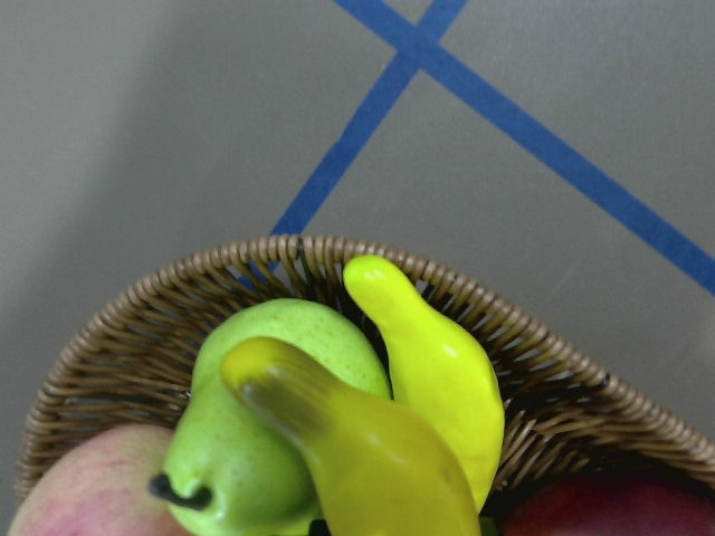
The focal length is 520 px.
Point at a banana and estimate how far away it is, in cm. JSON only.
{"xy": [442, 376], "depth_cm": 15.5}
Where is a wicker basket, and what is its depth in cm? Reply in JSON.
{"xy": [577, 418], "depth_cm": 18.2}
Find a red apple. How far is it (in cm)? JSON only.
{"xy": [93, 494], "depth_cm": 15.7}
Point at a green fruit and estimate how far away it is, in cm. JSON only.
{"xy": [239, 480], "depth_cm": 12.5}
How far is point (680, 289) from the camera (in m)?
0.192
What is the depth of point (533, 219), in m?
0.193
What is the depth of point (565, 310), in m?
0.199
